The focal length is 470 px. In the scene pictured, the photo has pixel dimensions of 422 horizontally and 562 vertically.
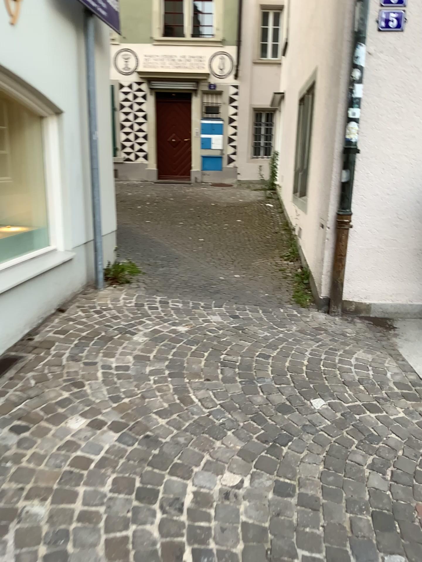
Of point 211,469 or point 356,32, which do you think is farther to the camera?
point 356,32

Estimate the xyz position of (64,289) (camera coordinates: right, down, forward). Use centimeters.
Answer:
(-124, 9, 391)

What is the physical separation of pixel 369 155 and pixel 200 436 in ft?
9.41

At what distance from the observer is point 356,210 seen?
4137 mm

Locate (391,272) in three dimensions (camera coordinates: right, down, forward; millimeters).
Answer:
(1616, -64, 4219)

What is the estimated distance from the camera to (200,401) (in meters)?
2.65

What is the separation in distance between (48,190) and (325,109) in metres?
2.65

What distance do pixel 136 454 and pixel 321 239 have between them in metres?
2.97

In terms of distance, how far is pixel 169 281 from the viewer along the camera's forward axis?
4738mm

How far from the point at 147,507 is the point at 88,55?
3844 mm

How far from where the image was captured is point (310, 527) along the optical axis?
1896 millimetres

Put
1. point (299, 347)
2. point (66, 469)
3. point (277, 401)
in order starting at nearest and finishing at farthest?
point (66, 469) → point (277, 401) → point (299, 347)

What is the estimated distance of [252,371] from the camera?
3.06 metres

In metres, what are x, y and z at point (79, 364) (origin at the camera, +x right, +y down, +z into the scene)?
(-0.83, 0.53, 2.92)

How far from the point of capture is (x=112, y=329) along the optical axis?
3.49 metres

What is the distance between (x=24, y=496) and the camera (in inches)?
74.4

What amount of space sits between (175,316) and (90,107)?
6.83ft

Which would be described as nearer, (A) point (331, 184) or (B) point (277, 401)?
(B) point (277, 401)

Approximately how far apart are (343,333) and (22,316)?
244cm

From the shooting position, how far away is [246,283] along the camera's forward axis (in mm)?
4938

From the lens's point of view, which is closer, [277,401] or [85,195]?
[277,401]

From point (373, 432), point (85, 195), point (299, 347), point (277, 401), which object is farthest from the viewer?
point (85, 195)

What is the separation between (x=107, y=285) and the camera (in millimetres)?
4430
